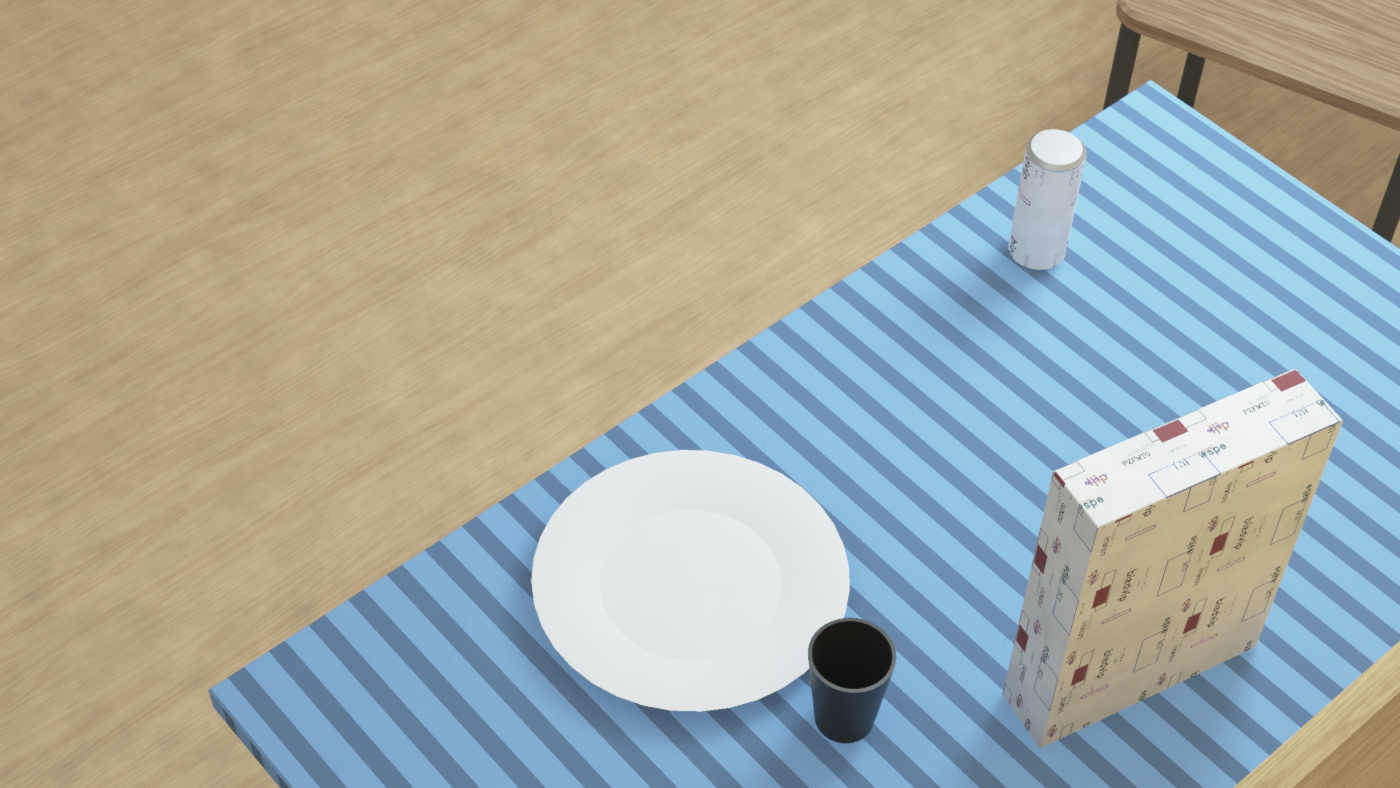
The estimated depth of the can at pixel (x=1046, y=199) from the camera is 1.88 meters.
Measured from the camera, the plate at pixel (x=689, y=580) is 1.72 meters away.
In camera coordinates, the box at pixel (x=1165, y=554) has a depth of 1.49 meters.
In this photo, of the spot at pixel (x=17, y=289) and the spot at pixel (x=1021, y=683), the more distant one is the spot at pixel (x=17, y=289).
The segment joining the box at pixel (x=1165, y=554) and the spot at pixel (x=727, y=707) has a length of 0.36 meters.
